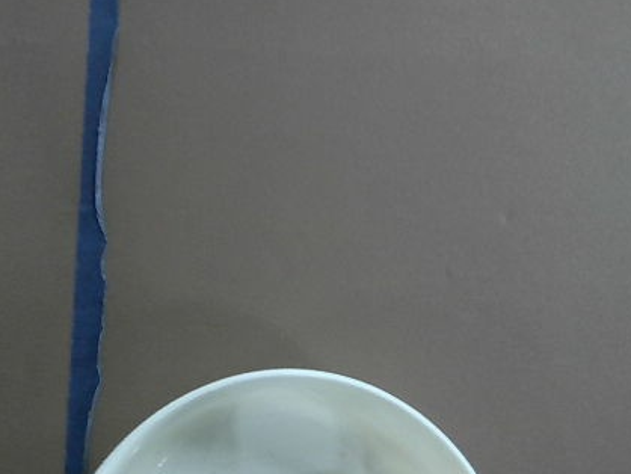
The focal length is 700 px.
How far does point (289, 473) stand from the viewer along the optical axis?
22.5 cm

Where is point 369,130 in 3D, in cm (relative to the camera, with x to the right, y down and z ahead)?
(1.9, -3.7, 24.8)

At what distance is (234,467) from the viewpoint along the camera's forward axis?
0.22 meters

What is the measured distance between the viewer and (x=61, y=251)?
0.22m

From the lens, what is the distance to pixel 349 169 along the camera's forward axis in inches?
9.67

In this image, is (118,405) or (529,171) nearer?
(118,405)

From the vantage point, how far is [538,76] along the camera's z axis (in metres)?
0.26

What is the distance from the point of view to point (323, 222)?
242 millimetres

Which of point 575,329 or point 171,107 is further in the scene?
point 575,329

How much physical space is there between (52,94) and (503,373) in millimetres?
180

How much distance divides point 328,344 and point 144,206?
7.7 cm

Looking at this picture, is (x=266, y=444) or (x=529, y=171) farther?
(x=529, y=171)

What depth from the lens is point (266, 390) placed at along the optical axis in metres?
0.22

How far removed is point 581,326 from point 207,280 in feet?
0.43

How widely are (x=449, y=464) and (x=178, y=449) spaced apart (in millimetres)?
82

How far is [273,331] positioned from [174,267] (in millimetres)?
39

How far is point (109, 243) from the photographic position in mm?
227

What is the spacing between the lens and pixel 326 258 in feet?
0.79

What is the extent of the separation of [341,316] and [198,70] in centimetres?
9.7

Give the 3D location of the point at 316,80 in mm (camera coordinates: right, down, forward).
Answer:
(0, -55, 246)

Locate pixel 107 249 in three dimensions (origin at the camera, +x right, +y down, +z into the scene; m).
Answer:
(-0.068, 0.004, 0.226)
